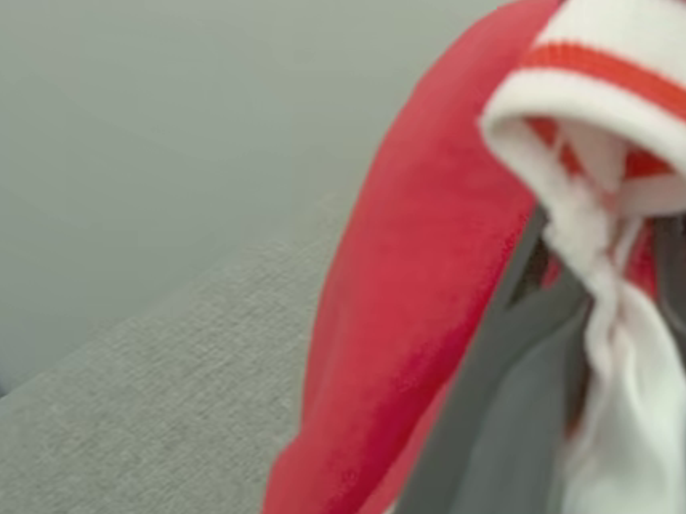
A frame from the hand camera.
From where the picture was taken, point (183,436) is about 28.8 centimetres away.
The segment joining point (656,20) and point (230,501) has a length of 22.0 centimetres.
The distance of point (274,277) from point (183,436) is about 7.4 centimetres.
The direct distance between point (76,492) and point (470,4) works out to 59.7 centimetres.
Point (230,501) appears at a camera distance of 26.2 centimetres.
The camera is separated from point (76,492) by 28.3 centimetres.
